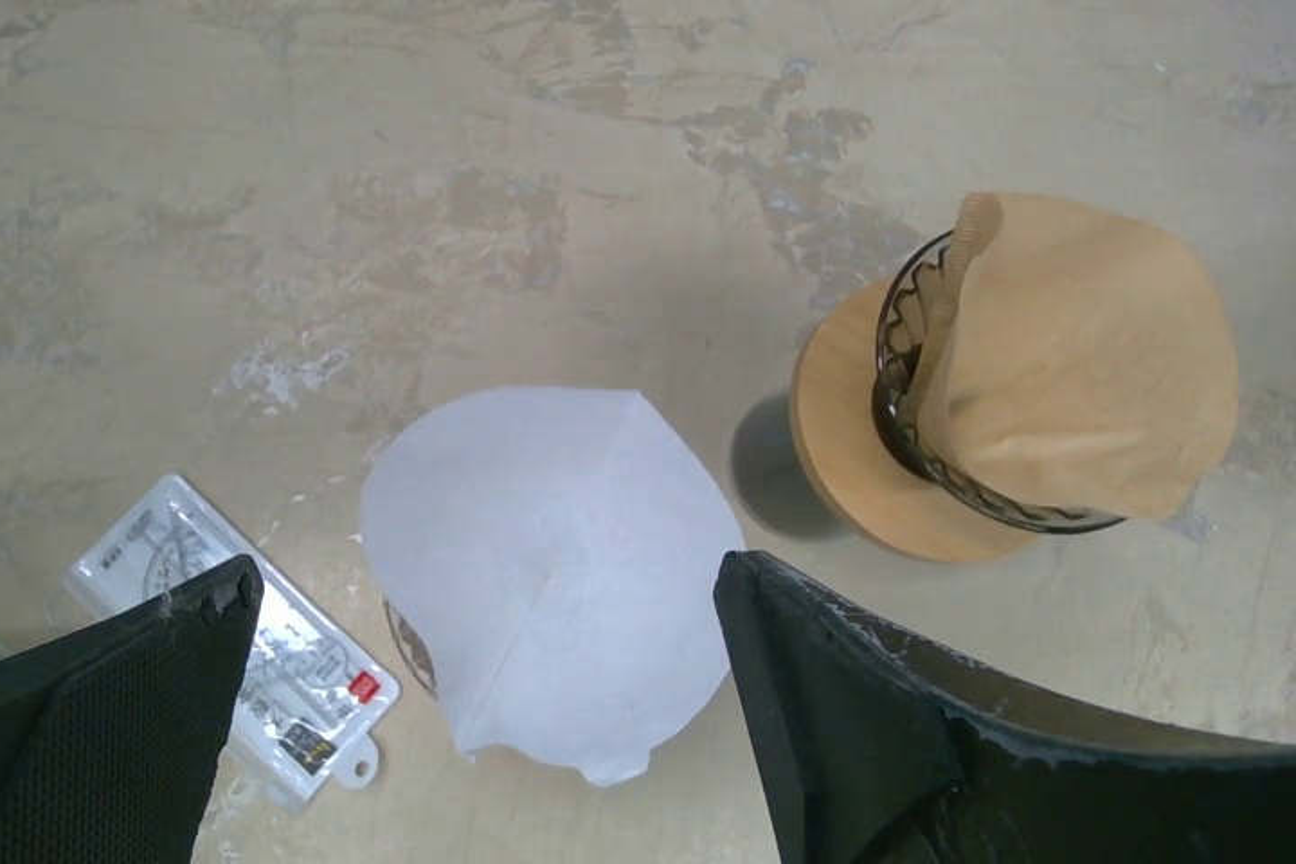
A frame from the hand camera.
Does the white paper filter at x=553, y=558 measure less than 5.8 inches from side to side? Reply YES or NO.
YES

